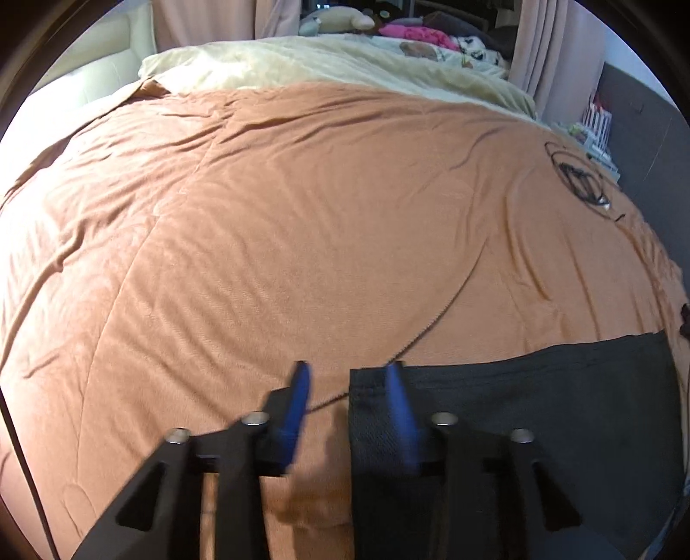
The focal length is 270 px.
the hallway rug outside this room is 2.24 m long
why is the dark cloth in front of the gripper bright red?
it's not red, it's dark grey or black
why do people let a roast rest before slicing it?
resting helps the meat hold on to its juices so less runs out when you cut it.
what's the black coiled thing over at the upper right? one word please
cable
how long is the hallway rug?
the hallway rug is 2.24 m long.
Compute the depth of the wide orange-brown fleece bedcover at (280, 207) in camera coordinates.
27.2 cm or so.
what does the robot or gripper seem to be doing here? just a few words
handling or folding dark fabric
